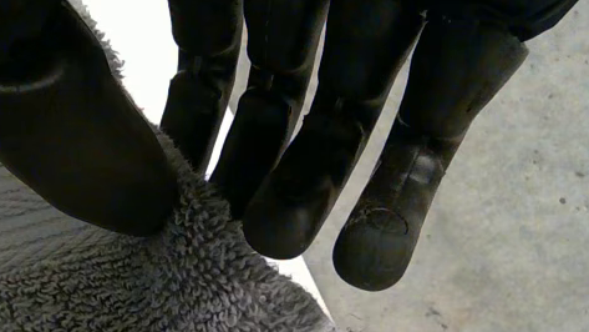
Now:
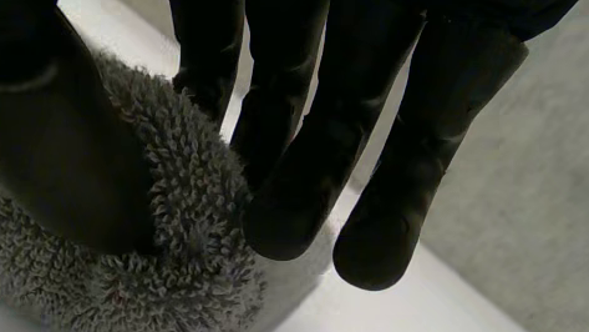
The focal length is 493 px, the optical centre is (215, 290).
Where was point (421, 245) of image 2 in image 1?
hidden
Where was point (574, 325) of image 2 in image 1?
out of view
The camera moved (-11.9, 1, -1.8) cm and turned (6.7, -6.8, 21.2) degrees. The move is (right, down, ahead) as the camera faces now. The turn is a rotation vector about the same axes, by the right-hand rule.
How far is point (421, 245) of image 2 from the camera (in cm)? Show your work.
Match in image 1: hidden, so can't triangulate
Depth ≈ 60.9 cm
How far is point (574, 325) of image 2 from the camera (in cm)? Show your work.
Match in image 1: out of view, so can't triangulate
Depth ≈ 54.9 cm
